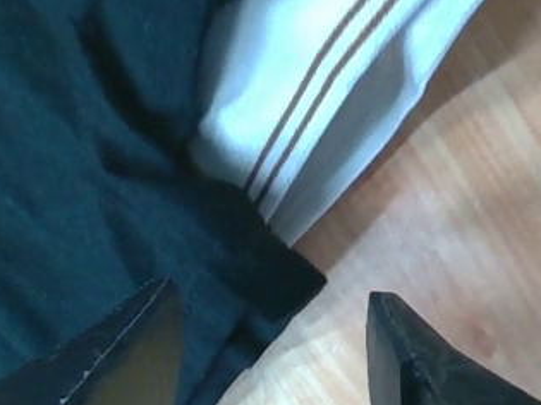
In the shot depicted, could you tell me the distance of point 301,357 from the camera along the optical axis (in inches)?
7.92

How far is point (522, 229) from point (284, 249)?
0.05 meters

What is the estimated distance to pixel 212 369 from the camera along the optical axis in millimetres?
192

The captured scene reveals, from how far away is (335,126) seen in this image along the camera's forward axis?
0.467ft

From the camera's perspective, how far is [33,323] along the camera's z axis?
0.21 m

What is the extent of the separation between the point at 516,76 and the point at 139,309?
0.285 ft

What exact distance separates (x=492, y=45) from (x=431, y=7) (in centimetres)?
2.9

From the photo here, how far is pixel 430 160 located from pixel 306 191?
1.14 inches

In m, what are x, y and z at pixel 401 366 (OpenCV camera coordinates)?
(0.018, 0.022, 0.100)

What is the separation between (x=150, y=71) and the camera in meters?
0.14

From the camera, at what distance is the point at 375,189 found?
6.74 inches

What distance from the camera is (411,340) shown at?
10.9 centimetres

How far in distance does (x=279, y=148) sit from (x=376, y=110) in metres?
0.02

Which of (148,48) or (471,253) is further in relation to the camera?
(471,253)

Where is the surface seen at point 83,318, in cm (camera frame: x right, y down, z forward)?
(-5.1, 3.2, 20.4)

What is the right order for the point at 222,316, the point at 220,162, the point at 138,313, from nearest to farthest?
the point at 138,313, the point at 220,162, the point at 222,316

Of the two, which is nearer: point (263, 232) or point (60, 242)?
point (263, 232)

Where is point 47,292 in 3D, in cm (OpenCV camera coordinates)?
(-6.1, 2.5, 20.3)

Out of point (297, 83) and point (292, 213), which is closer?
point (297, 83)

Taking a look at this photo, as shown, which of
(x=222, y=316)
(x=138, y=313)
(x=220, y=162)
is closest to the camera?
(x=138, y=313)

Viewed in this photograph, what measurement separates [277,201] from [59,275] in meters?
0.08

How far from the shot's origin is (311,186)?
15.7cm

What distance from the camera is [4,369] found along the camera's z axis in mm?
233
